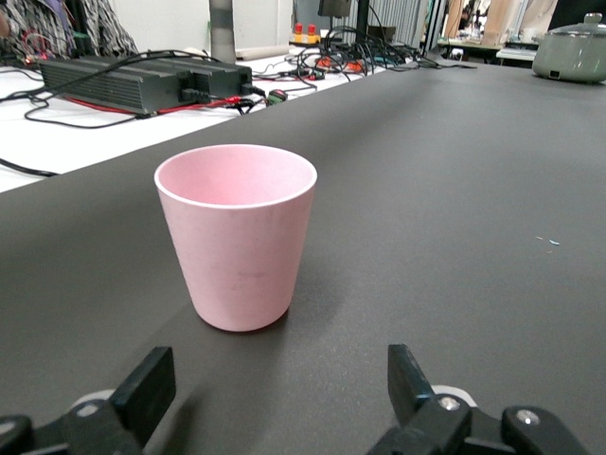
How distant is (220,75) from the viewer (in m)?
0.638

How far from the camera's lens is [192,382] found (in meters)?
0.169

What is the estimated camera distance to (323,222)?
0.305 meters

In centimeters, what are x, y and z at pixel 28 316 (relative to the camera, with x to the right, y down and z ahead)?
(-15.0, 4.6, 19.7)

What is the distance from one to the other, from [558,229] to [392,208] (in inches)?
5.64

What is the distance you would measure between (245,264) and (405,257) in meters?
0.143

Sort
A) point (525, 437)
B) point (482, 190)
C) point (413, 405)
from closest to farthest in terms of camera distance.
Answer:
point (525, 437) → point (413, 405) → point (482, 190)

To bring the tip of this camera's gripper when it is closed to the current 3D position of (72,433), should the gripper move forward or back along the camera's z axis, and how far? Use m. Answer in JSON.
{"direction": "back", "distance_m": 0.069}

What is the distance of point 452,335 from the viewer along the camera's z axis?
0.203 metres

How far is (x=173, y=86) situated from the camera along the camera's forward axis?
1.972 ft

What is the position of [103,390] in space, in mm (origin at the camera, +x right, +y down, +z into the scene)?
(-90, 70, 162)

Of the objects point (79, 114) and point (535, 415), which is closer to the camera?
point (535, 415)

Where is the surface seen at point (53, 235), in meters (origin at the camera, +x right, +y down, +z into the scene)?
(-0.184, 0.003, 0.265)

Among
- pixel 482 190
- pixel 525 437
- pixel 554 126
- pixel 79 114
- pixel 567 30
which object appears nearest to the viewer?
pixel 525 437

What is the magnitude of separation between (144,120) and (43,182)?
25.2 centimetres

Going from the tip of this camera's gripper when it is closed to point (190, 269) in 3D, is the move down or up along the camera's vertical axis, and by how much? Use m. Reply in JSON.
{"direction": "up", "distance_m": 0.044}

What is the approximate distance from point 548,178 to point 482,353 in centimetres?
32.4

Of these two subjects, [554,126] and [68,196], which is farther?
[554,126]

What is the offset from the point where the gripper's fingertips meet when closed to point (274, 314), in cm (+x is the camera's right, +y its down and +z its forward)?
(-0.7, -1.8, 3.3)

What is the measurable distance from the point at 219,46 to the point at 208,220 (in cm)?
115.4

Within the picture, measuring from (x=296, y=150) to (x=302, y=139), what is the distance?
0.154ft

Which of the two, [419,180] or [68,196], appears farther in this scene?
[419,180]

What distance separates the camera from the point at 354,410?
16.1cm

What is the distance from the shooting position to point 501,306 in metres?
0.226

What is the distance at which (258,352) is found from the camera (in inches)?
7.34

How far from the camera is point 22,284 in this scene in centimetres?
21.8

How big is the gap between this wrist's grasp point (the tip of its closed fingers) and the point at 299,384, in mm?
13
